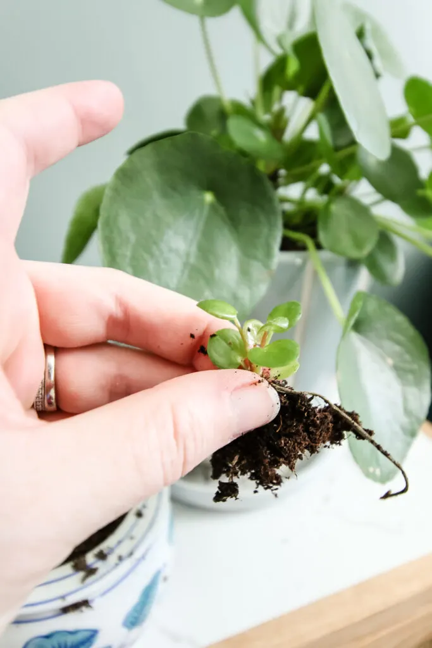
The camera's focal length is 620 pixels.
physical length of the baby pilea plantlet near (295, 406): 6.9 centimetres
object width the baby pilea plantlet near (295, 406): 3.4 centimetres
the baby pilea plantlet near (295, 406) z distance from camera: 16.9 centimetres
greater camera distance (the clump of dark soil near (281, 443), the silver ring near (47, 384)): the silver ring
